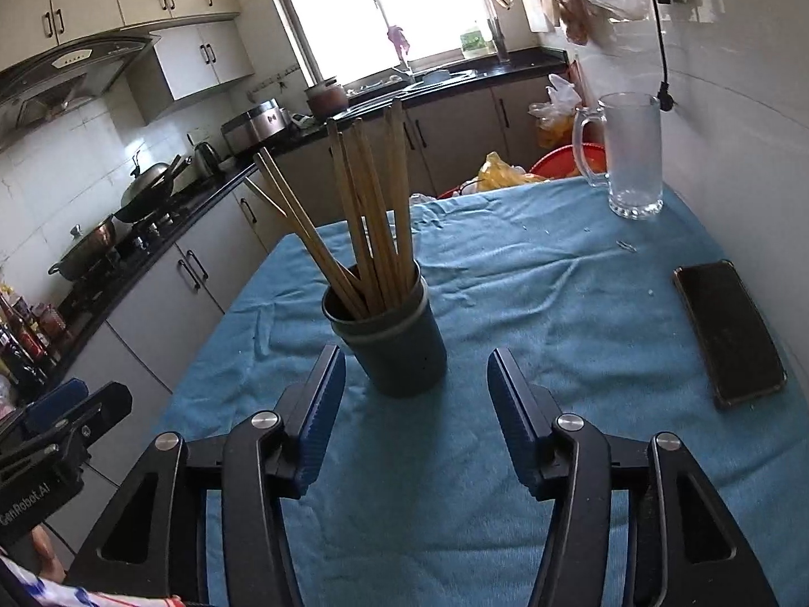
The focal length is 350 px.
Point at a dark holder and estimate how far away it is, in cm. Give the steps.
Location: (397, 346)
Opposite edges: (349, 347), (436, 322)
Size in pixels = √((436 − 349)² + (347 − 322)²) = 91 px
True size ≈ 7.2 cm
Distance from the camera = focal length × true size / size in pixels = 350 × 7.2 / 91 = 27.7 cm
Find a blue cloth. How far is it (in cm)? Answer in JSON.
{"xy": [416, 511], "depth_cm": 20.2}
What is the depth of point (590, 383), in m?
0.240
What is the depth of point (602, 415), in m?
0.215
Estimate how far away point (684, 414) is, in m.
0.182
